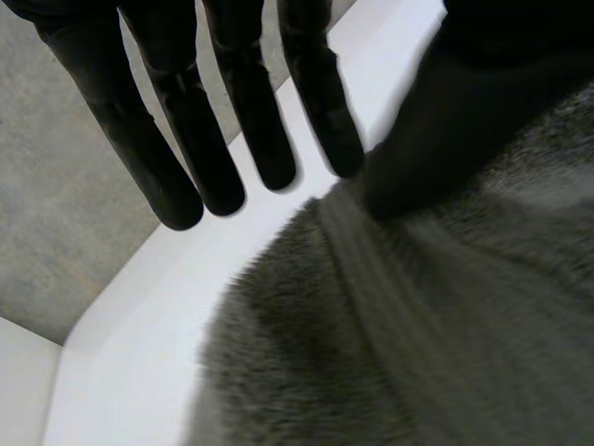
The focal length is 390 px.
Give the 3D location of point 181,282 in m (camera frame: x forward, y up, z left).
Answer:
(0.355, -0.054, 0.105)

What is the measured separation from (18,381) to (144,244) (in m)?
0.209

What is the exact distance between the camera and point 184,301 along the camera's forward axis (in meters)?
0.327

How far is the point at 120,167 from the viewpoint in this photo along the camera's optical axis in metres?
0.511

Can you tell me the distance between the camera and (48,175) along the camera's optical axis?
0.479 meters

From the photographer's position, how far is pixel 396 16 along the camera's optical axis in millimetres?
428

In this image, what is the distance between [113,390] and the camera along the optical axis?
316 mm

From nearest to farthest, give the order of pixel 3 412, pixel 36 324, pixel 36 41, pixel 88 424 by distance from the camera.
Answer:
pixel 88 424
pixel 3 412
pixel 36 41
pixel 36 324

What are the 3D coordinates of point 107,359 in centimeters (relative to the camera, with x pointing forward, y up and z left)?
(36.7, -12.9, 17.9)

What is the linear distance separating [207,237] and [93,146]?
0.230 meters

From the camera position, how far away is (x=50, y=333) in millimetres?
523

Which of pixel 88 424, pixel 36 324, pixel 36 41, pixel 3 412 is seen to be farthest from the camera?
pixel 36 324

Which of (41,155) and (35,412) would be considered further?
(41,155)

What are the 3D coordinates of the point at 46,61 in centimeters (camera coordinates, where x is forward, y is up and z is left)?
(44.8, 18.8, 29.1)

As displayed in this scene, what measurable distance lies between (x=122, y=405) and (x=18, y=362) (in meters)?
0.240

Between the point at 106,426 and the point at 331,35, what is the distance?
1.741 feet

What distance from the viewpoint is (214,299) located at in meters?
0.292

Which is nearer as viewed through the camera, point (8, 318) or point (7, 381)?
point (7, 381)

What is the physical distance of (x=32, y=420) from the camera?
38.2cm

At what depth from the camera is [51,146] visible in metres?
0.472

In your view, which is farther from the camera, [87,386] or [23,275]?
[23,275]

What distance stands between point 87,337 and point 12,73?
12.41 inches

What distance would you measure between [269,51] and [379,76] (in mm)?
254
